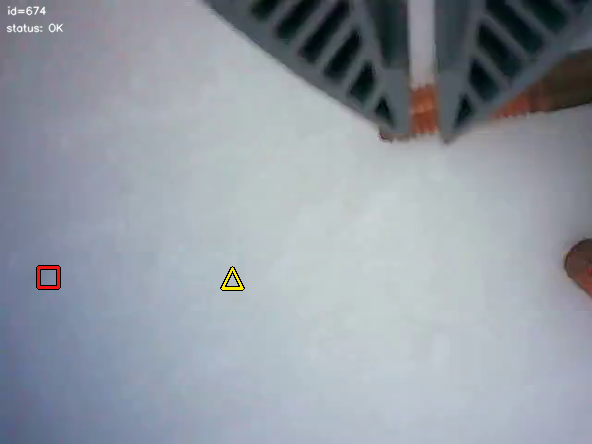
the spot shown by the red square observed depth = 7.8 inches
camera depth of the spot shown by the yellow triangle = 7.3 inches
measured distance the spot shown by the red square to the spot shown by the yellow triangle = 3.5 inches
